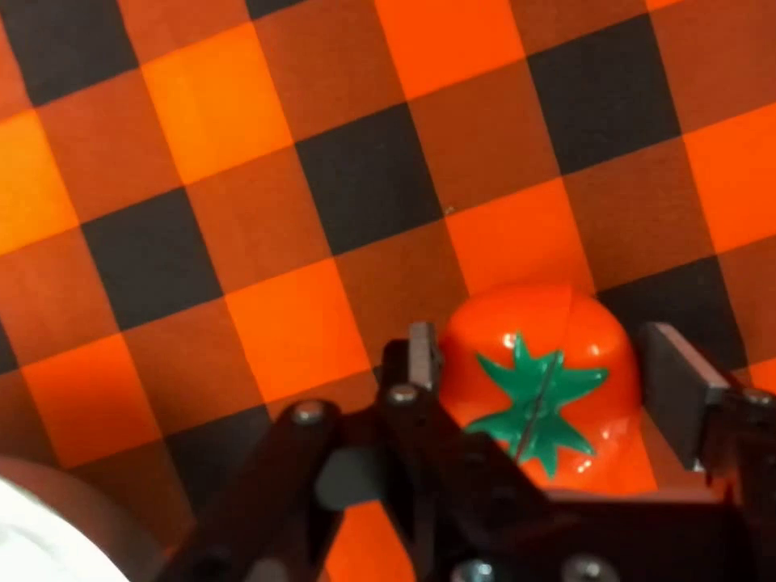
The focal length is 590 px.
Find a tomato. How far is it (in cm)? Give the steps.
Position in the image: (539, 377)
Opposite edges: (523, 285), (554, 489)
Size in the image = √((554 - 523)² + (489 - 285)²) = 206 px
Physical size ≈ 5.3 cm
Distance = focal length × physical size / size in the image = 590 × 5.3 / 206 = 15.2 cm
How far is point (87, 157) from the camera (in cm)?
21.1
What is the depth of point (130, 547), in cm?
16.8
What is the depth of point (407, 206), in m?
0.209
